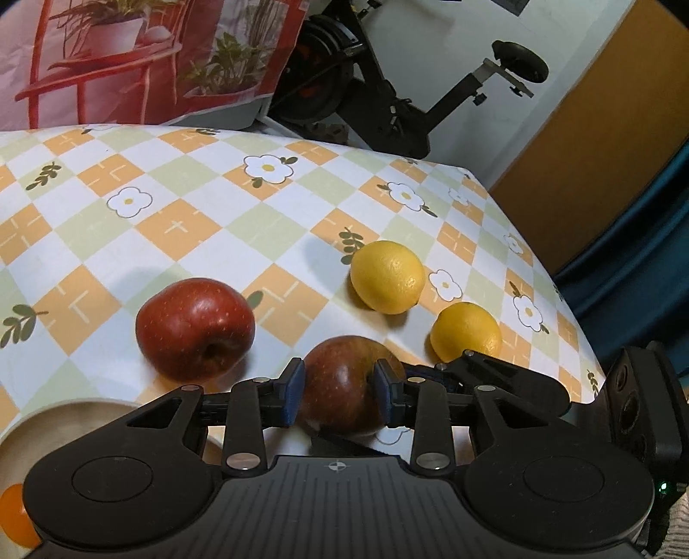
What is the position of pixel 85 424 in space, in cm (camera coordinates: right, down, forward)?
(-13.6, 7.2, 12.3)

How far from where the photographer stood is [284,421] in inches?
4.11

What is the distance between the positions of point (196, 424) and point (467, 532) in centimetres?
7.5

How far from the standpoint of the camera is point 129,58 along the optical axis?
1.570 ft

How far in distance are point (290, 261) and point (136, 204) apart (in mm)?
150

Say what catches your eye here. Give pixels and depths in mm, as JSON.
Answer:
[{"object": "exercise bike", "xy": [388, 99], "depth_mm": 915}, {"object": "brighter red apple", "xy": [195, 327], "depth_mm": 148}]

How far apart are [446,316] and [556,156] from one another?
0.702m

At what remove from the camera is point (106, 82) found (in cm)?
47.6

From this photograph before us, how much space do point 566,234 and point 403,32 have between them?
1.040 metres

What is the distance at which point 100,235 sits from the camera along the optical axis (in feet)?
0.676

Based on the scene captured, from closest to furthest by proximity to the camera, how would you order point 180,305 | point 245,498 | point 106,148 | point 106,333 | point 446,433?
point 245,498 < point 446,433 < point 180,305 < point 106,333 < point 106,148

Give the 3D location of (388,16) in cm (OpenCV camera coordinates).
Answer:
(21.5, -117.8, 99.1)

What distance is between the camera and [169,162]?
0.281m

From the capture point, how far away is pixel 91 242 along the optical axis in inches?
7.83

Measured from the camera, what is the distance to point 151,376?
0.172 meters

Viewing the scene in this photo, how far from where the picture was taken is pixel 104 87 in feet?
1.577

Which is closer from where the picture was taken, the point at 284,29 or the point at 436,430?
the point at 436,430

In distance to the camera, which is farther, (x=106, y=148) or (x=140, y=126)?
(x=140, y=126)
